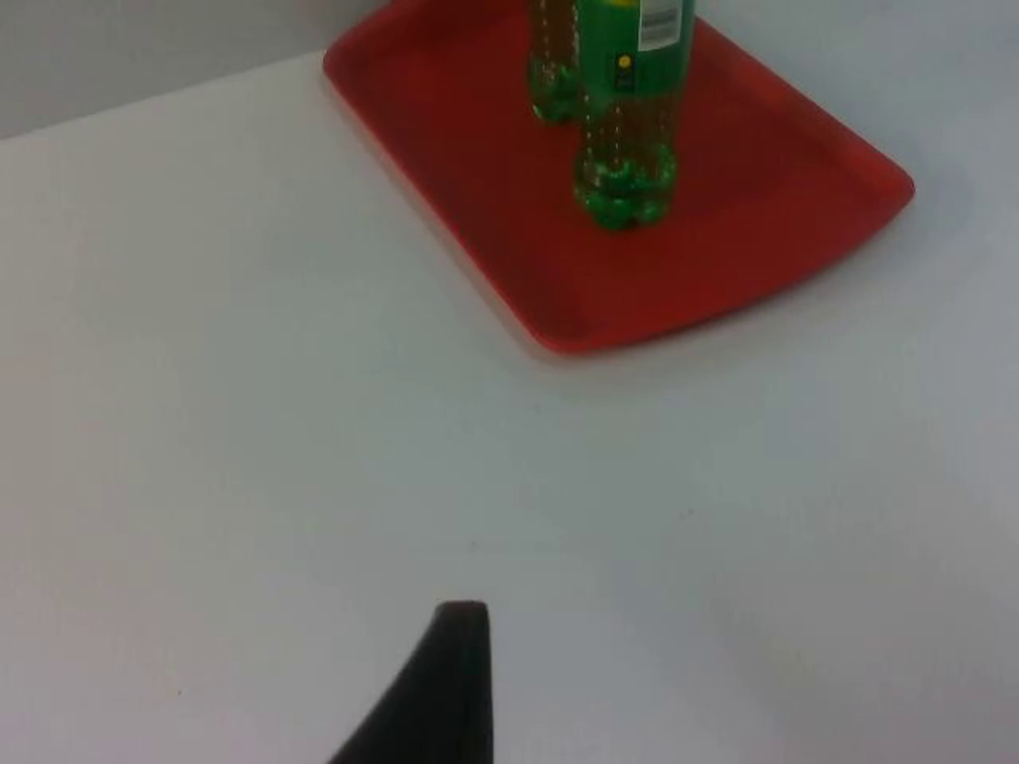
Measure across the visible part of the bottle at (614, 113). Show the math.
Actual size ≈ 5.1 cm
Endpoints: (581, 113), (675, 115)
Size in the image = √((675 − 581)² + (115 − 113)²) = 94 px
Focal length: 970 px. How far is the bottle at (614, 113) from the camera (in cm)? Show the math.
Depth = focal length × actual size ÷ size in the image = 970 × 5.1 ÷ 94 = 52.6 cm
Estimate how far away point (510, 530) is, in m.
0.46
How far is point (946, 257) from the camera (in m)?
0.56
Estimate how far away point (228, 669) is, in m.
0.42
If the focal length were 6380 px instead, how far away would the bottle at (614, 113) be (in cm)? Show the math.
Depth = focal length × actual size ÷ size in the image = 6380 × 5.1 ÷ 94 = 346.1 cm
